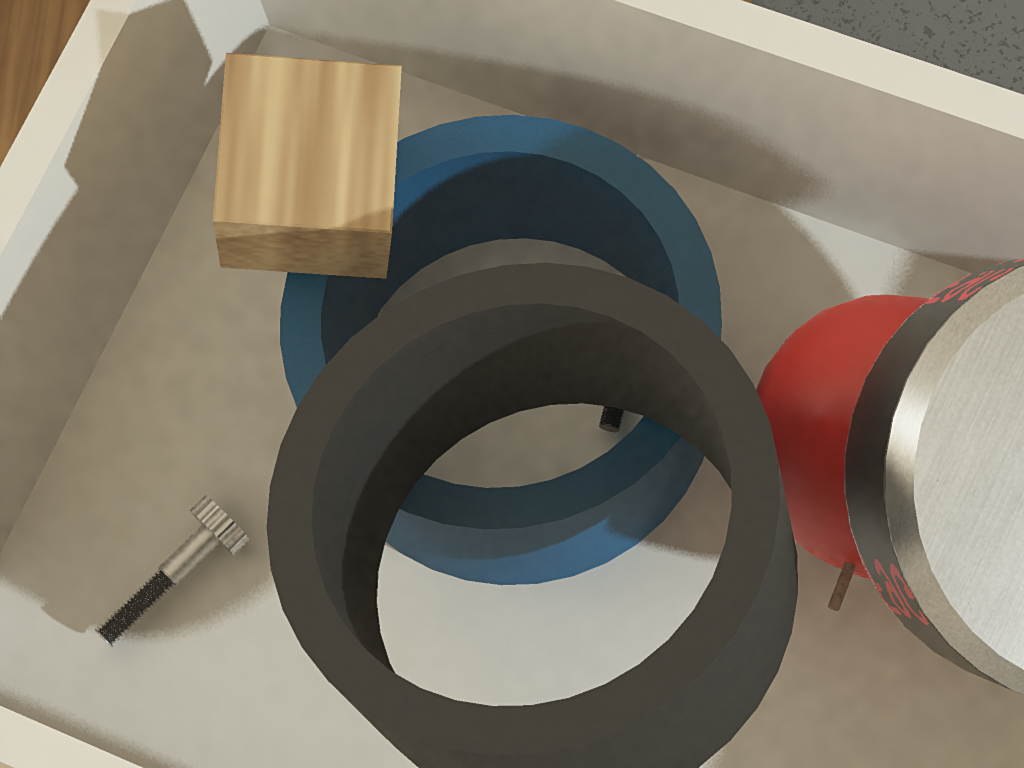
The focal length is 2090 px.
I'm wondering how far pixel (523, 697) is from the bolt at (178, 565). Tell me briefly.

About 3.2 in.

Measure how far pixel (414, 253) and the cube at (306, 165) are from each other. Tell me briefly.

Roughly 3.0 in in a straight line.

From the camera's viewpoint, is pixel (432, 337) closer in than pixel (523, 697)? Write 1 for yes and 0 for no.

1

